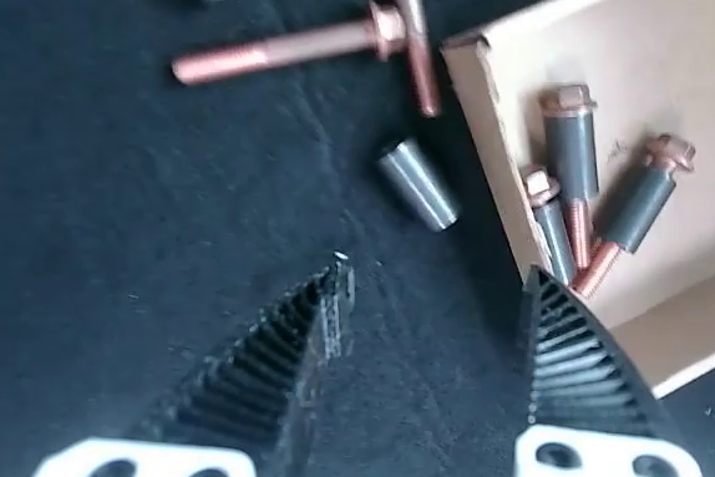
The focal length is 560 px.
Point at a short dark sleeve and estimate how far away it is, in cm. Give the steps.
Location: (419, 183)
Edges: (391, 146), (450, 226)
Size in the image = sqrt((450 - 391)^2 + (226 - 146)^2) = 99 px
Actual size ≈ 3.8 cm
Depth = focal length * actual size / size in the image = 560 * 3.8 / 99 = 21.5 cm
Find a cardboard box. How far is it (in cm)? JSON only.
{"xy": [487, 141], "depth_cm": 20.6}
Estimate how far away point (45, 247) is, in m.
0.195
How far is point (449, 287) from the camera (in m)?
0.237
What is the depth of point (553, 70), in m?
0.220
